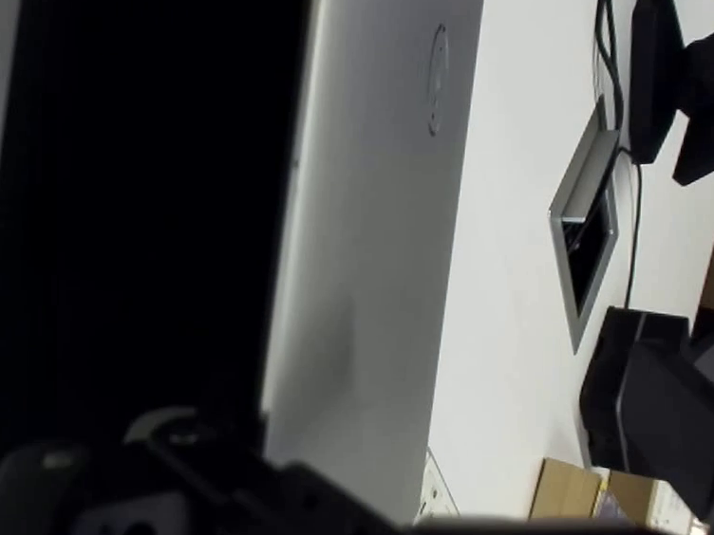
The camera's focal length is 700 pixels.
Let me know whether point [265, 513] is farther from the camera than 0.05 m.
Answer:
yes
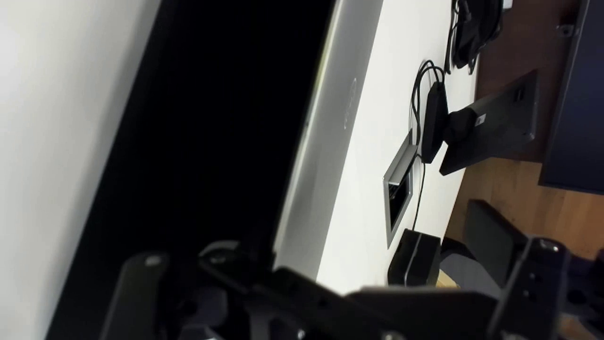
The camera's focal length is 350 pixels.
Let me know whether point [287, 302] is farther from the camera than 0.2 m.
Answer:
no
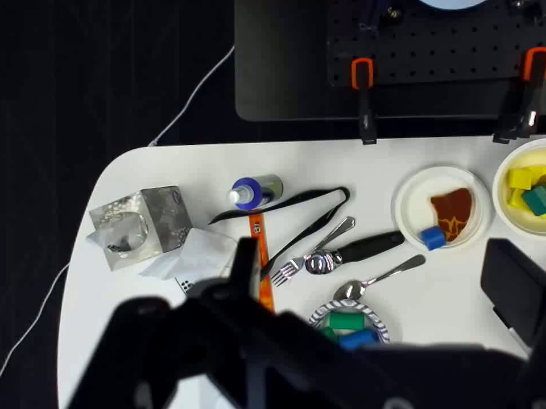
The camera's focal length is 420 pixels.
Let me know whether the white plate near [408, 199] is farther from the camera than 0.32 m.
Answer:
yes
